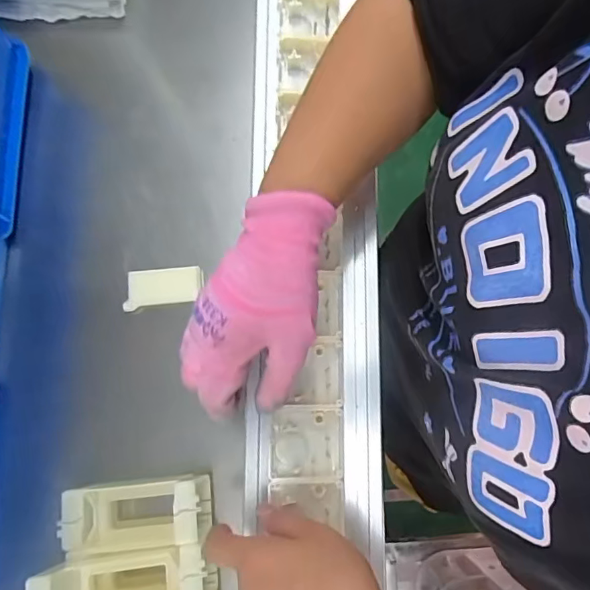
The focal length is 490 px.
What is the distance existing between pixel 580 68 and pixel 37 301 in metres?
0.544

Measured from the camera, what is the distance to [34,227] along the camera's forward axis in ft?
1.864

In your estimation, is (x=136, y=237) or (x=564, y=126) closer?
(x=564, y=126)

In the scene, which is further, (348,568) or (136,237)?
(136,237)

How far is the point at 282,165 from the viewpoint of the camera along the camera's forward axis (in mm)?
320

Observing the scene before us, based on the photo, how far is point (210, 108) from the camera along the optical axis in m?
0.593

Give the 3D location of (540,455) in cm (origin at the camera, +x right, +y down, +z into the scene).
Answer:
(10.5, 6.9, 19.6)

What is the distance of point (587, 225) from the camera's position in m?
0.191

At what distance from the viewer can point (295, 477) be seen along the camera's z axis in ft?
1.105

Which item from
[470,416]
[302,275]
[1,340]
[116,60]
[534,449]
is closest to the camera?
[534,449]

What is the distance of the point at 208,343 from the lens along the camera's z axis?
293mm

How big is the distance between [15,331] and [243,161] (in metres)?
0.302

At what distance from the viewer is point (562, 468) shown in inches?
7.31

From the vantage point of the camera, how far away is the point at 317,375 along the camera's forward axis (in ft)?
1.199

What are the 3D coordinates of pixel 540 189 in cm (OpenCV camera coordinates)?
(10.8, -4.6, 21.0)

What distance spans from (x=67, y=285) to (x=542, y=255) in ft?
1.663

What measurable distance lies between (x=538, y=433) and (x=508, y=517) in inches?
1.87

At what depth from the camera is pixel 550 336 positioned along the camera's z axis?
201mm

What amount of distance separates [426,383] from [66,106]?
52.5cm

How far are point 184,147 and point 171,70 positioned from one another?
0.098m

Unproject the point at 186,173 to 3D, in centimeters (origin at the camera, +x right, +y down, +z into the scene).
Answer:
(-11.6, -13.1, 57.3)

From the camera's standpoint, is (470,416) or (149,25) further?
(149,25)

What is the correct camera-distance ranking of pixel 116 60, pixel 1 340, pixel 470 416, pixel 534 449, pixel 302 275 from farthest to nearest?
1. pixel 116 60
2. pixel 1 340
3. pixel 302 275
4. pixel 470 416
5. pixel 534 449
